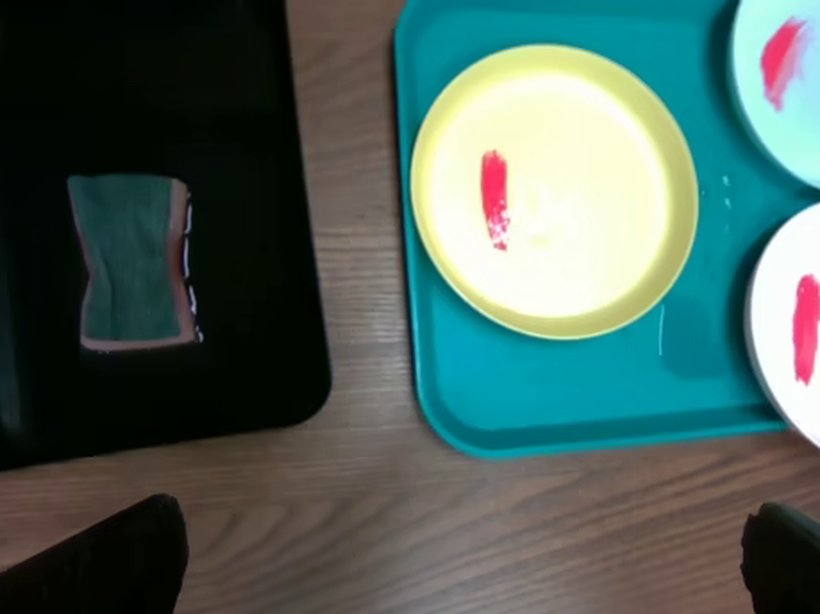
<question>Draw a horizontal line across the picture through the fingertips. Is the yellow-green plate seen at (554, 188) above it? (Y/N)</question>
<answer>Y</answer>
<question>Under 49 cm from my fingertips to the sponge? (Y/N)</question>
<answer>Y</answer>
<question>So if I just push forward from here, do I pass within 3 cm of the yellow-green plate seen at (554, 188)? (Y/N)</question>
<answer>N</answer>
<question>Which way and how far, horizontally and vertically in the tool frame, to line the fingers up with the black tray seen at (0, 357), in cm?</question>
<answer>25.2 cm left and 8.1 cm down</answer>
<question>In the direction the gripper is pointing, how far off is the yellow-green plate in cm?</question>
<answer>30.9 cm</answer>
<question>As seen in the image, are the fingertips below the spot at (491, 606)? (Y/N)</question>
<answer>N</answer>
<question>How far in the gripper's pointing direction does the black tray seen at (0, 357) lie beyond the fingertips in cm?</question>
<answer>19.9 cm</answer>
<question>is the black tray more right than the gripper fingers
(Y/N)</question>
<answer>N</answer>
